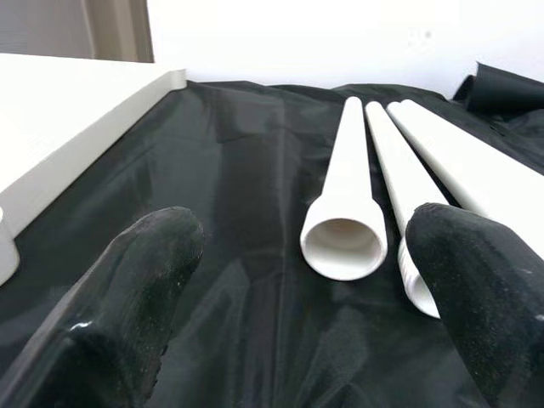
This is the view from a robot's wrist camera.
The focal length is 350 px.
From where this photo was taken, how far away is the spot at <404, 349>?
17.4 centimeters
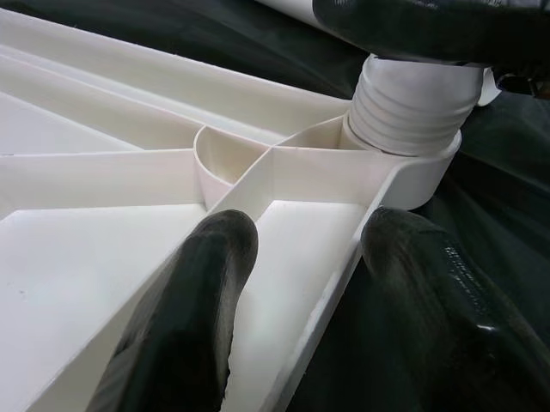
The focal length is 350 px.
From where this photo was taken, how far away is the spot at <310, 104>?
21.8 centimeters
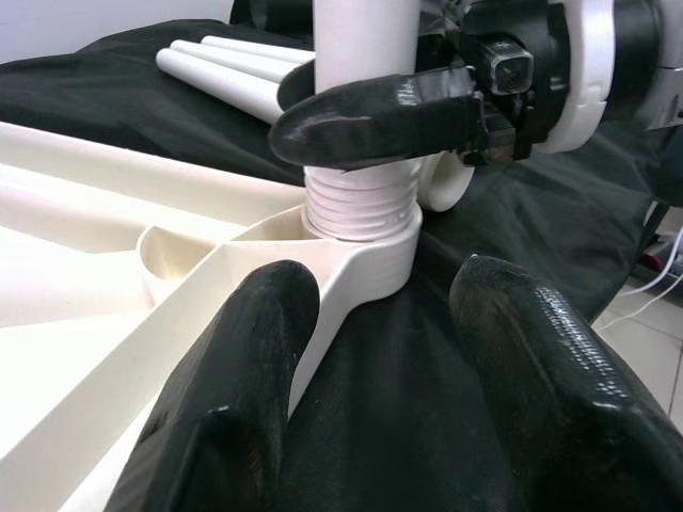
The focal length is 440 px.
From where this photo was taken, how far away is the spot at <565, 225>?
27.8 centimeters
